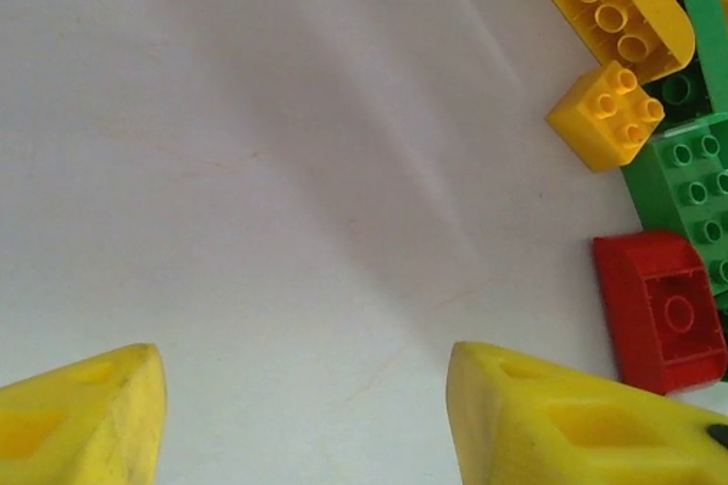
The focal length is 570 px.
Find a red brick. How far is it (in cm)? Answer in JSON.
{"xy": [655, 307], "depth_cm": 20.8}
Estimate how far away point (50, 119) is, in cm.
18.6
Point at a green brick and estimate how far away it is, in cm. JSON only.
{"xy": [700, 191], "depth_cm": 22.3}
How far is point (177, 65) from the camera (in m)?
0.20
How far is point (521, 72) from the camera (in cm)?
24.0
